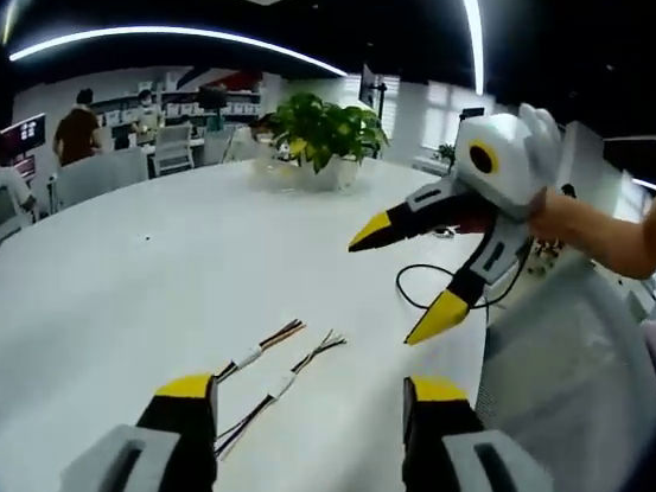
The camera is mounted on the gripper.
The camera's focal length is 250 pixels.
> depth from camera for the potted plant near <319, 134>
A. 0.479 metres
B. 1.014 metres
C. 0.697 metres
C
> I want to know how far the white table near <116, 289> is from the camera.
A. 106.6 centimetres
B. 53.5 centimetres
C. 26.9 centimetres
C
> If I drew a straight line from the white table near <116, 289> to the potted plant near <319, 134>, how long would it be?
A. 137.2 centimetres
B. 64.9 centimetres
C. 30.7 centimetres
B
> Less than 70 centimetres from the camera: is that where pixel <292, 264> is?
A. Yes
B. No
A
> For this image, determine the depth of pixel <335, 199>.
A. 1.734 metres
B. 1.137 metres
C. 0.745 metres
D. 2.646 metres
C
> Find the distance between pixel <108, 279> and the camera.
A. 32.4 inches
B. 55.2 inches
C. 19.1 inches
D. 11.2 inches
D
